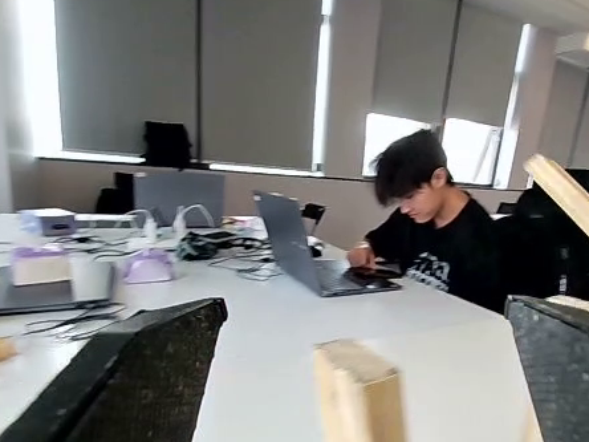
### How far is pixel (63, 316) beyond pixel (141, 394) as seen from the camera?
696 mm

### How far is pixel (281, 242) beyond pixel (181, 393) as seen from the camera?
940 mm

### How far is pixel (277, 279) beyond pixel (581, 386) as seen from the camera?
1005 mm

